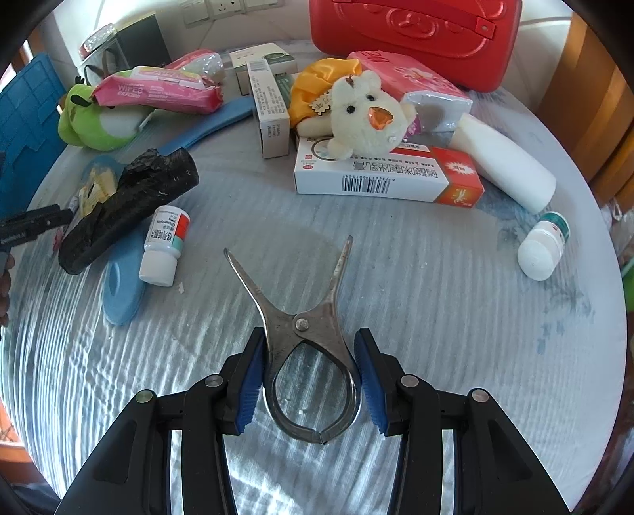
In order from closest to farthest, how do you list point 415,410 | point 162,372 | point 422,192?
point 415,410
point 162,372
point 422,192

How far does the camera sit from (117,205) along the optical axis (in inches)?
5.36

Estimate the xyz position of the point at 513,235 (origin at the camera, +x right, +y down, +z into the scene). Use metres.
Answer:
(0.186, -0.032, 0.166)

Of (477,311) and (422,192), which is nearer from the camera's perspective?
(477,311)

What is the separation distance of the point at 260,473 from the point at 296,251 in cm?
15.7

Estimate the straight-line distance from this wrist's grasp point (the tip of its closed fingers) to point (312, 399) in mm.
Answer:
42

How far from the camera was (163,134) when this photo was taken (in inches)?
9.00

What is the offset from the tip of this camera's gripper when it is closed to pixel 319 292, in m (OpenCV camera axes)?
(0.004, -0.022, 0.030)

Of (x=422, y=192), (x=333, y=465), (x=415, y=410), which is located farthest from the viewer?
(x=422, y=192)

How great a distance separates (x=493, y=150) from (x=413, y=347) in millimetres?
181

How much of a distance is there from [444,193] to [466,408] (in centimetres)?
15.8

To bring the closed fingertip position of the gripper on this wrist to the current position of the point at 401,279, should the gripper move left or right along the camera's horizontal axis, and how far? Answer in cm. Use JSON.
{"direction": "right", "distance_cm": 6.0}

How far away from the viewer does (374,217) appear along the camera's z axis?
0.177 metres

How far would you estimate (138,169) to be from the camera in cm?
13.3

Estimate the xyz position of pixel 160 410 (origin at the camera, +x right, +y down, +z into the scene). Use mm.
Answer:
(-54, 49, 63)

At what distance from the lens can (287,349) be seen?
0.110 m

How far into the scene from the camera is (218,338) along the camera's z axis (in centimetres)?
15.1

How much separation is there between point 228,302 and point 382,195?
0.139m

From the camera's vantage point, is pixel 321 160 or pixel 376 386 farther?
pixel 321 160

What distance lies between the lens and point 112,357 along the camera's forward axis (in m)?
0.146

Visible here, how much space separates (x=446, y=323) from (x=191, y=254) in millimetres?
196

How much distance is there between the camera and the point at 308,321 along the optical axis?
0.393 feet

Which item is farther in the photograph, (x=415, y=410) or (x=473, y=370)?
(x=473, y=370)

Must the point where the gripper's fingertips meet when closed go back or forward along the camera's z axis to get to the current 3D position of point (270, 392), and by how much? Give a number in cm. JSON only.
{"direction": "back", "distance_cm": 2.6}

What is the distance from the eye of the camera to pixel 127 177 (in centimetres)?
13.5

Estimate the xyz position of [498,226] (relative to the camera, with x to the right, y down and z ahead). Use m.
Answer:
(0.167, -0.039, 0.169)
